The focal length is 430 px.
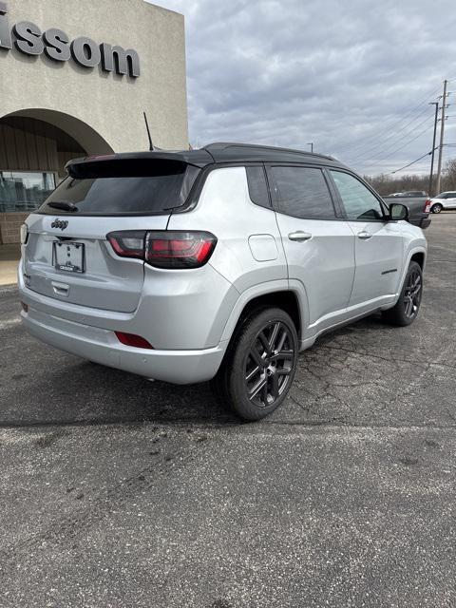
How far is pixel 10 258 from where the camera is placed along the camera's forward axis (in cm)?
1105

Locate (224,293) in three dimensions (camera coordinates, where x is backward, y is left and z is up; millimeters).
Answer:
(-2471, 19, 62)

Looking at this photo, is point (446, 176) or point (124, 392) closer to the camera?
point (124, 392)

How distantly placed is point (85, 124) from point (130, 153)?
7714 millimetres

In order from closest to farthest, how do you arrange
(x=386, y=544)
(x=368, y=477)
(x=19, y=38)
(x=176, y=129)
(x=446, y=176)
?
(x=386, y=544), (x=368, y=477), (x=19, y=38), (x=176, y=129), (x=446, y=176)

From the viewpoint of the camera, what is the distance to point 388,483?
7.85 ft

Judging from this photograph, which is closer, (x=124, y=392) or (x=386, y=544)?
(x=386, y=544)

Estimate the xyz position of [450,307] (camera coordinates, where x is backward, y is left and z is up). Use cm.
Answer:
(-617, -318, -5)

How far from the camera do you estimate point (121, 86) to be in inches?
389

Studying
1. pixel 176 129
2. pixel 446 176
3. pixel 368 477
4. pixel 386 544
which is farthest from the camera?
pixel 446 176

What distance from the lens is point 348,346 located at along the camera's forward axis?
4539 millimetres

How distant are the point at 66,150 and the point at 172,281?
15.6 m

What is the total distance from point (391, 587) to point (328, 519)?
0.42 metres

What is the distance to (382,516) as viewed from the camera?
215cm

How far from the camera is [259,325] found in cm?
281

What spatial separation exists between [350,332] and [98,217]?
3.37 meters

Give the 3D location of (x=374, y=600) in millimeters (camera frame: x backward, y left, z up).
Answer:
(-1696, -575, -1164)

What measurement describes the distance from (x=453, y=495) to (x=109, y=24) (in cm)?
1075

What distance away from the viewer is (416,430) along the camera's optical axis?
9.57ft

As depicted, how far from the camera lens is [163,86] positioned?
10.8 m

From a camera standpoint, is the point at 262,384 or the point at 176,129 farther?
the point at 176,129

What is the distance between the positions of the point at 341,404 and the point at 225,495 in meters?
1.35

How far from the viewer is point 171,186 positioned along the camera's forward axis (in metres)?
2.49
